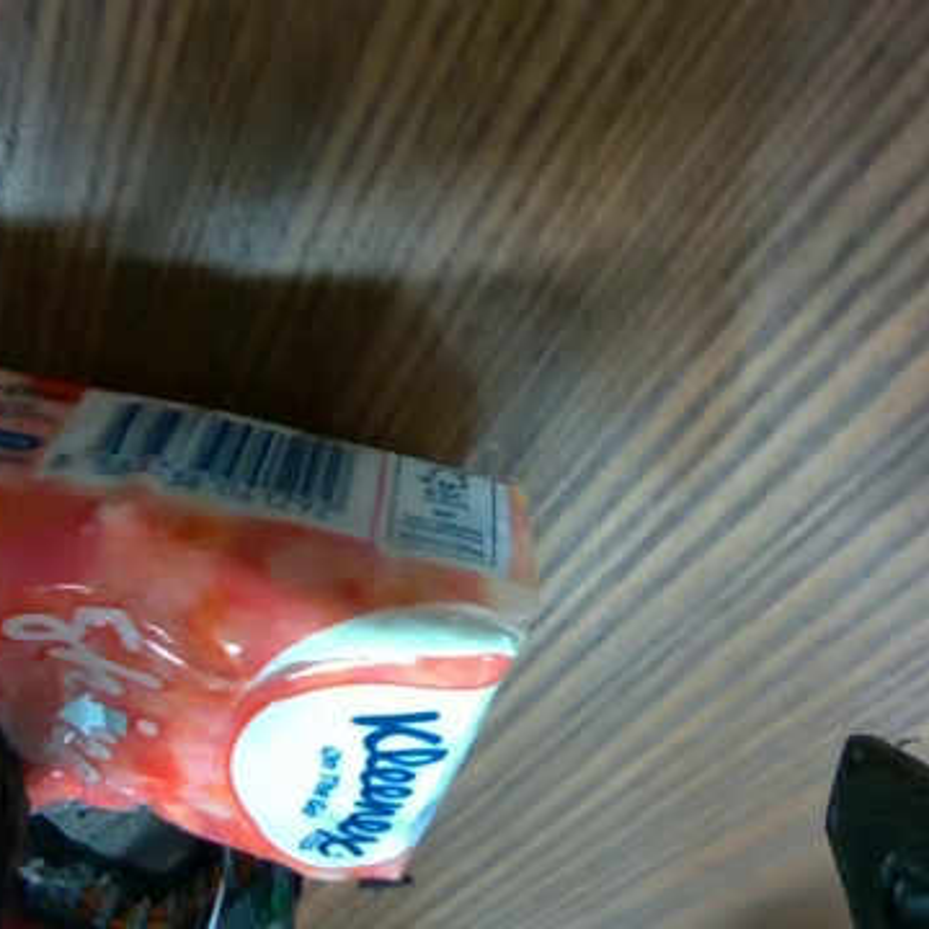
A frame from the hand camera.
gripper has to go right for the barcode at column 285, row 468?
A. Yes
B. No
B
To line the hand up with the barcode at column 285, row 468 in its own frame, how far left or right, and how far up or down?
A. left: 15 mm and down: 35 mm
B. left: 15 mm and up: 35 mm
B
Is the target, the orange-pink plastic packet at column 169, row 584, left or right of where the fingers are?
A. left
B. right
A
